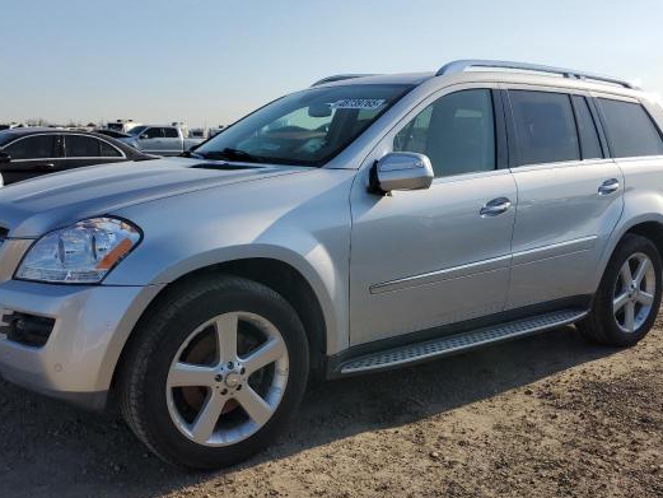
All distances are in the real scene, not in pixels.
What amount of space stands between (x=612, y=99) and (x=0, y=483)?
438 cm

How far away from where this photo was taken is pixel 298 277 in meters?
2.99

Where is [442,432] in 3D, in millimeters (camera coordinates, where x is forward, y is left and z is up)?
(3321, -550, -912)

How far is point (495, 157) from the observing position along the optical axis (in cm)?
379

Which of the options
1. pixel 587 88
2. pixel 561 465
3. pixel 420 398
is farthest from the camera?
pixel 587 88

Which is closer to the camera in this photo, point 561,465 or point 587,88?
point 561,465

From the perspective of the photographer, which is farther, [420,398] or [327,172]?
[420,398]

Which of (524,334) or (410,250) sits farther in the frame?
(524,334)

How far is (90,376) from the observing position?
8.26 feet

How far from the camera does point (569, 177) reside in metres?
4.11

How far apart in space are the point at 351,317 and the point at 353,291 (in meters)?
0.13

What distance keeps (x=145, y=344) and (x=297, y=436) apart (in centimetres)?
103

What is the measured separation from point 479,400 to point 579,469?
825 mm

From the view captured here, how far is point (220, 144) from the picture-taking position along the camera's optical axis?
13.3ft

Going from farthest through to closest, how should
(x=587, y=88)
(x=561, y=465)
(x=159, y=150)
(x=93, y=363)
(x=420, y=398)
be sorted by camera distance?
(x=159, y=150) > (x=587, y=88) > (x=420, y=398) > (x=561, y=465) > (x=93, y=363)

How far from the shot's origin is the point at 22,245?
2669mm

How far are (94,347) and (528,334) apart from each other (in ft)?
8.17

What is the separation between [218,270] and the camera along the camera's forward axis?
2833 mm

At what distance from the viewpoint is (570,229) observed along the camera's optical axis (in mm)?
4129

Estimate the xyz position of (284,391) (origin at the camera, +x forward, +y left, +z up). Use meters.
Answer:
(2.97, 0.21, -0.64)

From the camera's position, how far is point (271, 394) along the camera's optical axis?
117 inches

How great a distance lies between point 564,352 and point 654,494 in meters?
1.93

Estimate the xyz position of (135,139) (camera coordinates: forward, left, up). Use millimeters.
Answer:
(23235, 6871, 3837)
